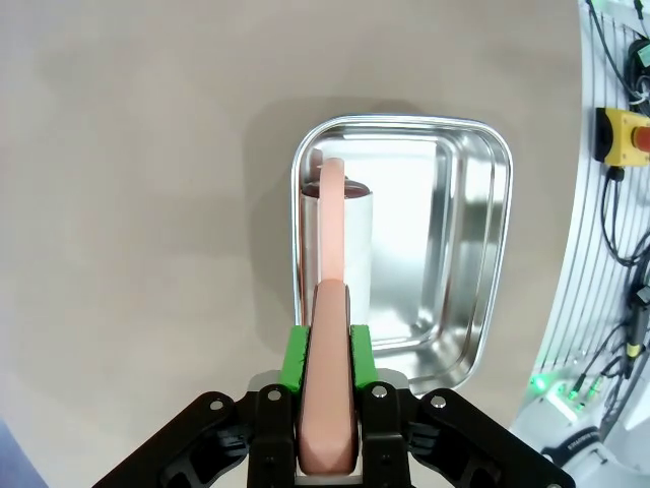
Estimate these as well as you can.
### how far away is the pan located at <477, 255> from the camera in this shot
about 233mm

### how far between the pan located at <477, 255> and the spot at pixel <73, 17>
about 322mm

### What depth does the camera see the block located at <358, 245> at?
about 202mm

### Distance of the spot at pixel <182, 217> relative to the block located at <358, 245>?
about 117mm

